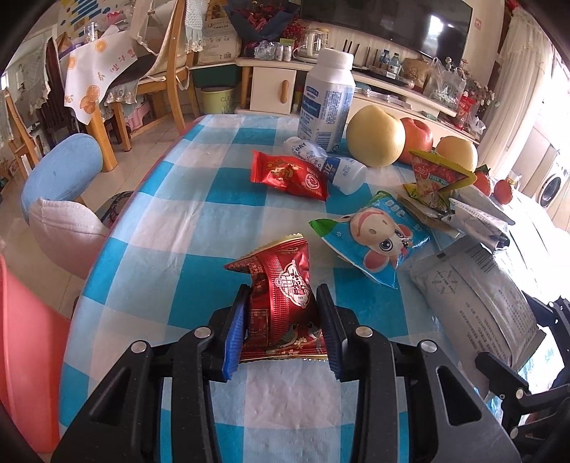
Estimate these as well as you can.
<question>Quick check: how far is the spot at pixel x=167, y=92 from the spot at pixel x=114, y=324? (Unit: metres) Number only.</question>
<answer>1.205</answer>
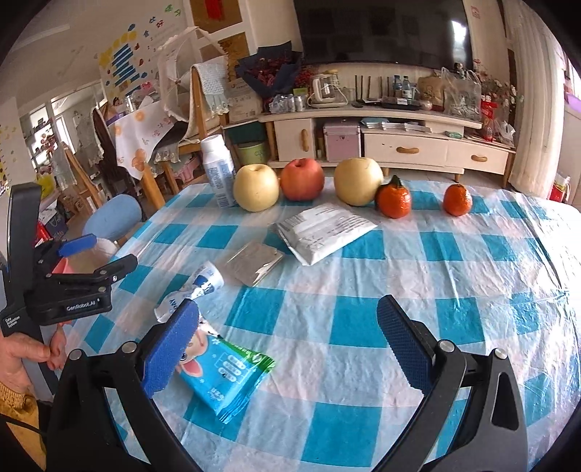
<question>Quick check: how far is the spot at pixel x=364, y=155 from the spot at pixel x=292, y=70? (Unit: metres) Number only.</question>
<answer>0.713</answer>
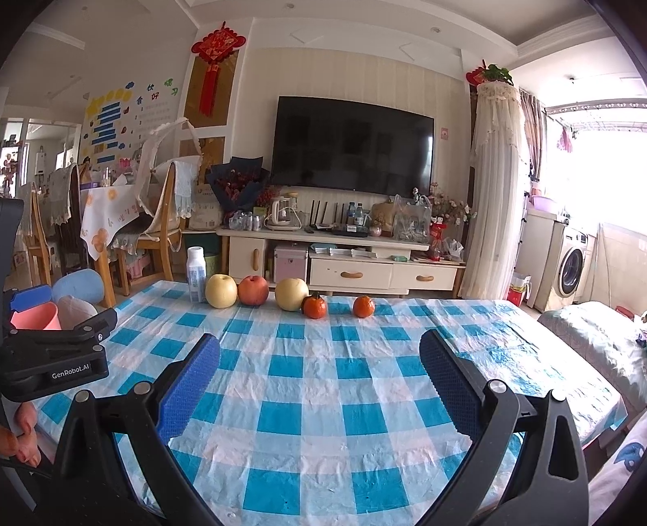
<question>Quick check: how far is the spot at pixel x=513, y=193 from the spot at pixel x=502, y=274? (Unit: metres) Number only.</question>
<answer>0.606</answer>
